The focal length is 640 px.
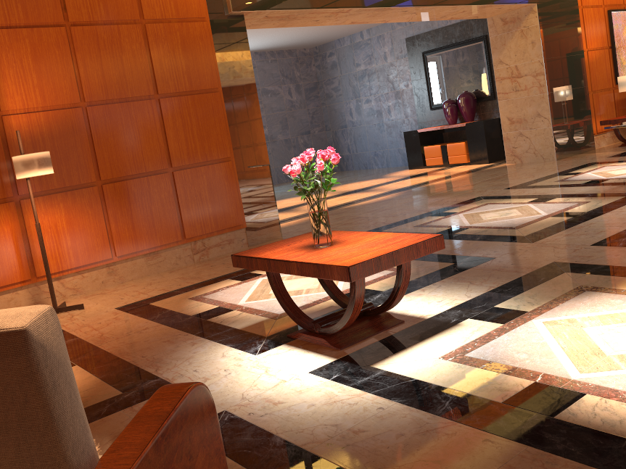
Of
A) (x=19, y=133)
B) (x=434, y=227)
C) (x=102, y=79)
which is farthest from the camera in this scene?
(x=434, y=227)

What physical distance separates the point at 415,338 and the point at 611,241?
2312mm

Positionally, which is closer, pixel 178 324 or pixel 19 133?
pixel 178 324

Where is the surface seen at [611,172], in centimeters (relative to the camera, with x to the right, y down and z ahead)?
(408, -85, 880)

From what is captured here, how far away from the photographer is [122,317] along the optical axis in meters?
5.25

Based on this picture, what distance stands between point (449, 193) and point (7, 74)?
19.9 feet

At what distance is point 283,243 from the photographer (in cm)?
422

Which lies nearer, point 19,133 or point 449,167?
point 19,133

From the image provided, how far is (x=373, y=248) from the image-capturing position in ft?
11.8

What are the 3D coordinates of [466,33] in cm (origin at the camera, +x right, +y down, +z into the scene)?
(324, -423, 1338)

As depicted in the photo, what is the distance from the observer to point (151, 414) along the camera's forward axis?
165 cm

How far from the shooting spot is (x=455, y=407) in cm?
274

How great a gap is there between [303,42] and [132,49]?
32.9 ft

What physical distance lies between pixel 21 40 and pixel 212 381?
425 centimetres

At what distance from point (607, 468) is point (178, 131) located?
574cm

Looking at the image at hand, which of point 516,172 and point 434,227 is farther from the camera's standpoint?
point 516,172

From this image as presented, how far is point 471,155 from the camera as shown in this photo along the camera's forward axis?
515 inches

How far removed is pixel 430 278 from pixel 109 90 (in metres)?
3.85

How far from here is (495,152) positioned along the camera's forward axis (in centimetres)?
1292

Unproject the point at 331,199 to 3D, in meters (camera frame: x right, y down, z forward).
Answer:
(0.31, -0.61, 11.17)

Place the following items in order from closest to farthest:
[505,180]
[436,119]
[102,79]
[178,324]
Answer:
[178,324]
[102,79]
[505,180]
[436,119]

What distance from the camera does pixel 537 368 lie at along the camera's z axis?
2.97 metres

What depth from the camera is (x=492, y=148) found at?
1286cm
